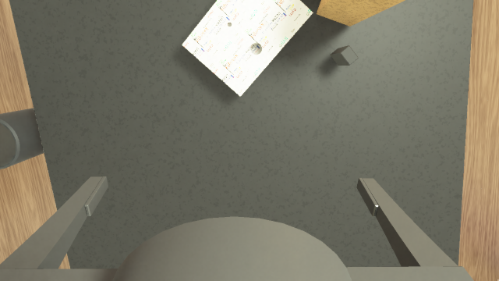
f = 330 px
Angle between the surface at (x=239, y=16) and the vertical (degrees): 90
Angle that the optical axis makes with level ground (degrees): 77
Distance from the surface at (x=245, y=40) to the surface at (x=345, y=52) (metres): 0.136
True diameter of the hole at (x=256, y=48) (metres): 0.017
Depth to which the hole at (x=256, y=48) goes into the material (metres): 0.021
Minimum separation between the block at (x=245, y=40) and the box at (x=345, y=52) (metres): 0.061
